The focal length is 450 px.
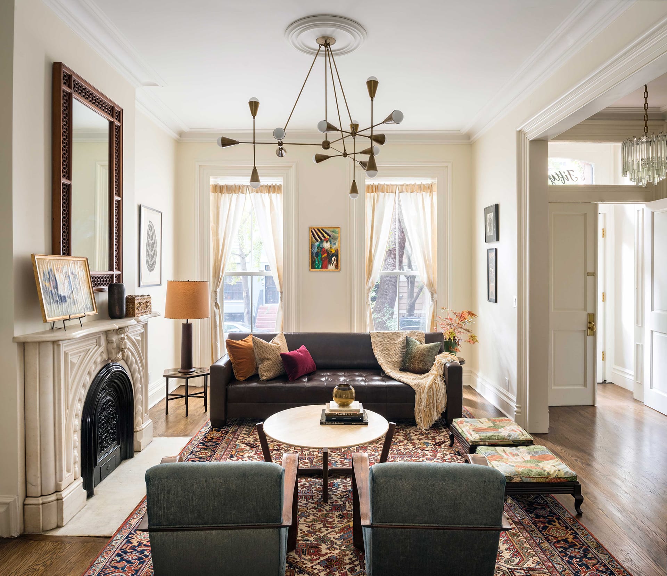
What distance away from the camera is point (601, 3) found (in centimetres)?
276

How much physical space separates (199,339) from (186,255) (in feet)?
3.41

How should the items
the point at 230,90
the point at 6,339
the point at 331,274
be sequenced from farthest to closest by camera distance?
the point at 331,274 → the point at 230,90 → the point at 6,339

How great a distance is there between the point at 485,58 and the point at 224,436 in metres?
3.77

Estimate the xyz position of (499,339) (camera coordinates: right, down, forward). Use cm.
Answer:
(171, 53, 468)

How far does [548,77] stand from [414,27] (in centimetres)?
131

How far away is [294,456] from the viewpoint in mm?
2299

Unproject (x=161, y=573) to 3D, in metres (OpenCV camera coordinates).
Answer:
(-0.57, 0.95, 1.52)

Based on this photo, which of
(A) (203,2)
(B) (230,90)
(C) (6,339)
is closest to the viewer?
(C) (6,339)

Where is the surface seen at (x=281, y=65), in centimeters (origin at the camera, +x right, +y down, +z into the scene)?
(-42, -179, 365)

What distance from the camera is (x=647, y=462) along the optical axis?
10.9 feet

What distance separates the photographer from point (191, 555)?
59.1 inches

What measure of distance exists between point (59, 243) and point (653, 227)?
532 cm

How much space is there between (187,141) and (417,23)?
340cm

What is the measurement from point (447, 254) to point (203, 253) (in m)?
3.02

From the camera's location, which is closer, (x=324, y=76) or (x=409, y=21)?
(x=409, y=21)

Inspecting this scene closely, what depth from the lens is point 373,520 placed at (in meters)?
1.50

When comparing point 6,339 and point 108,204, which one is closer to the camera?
point 6,339

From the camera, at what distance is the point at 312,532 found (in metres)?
2.45

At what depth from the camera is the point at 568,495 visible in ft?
9.46

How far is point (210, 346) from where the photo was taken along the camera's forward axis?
5605 millimetres

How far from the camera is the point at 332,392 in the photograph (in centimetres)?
414
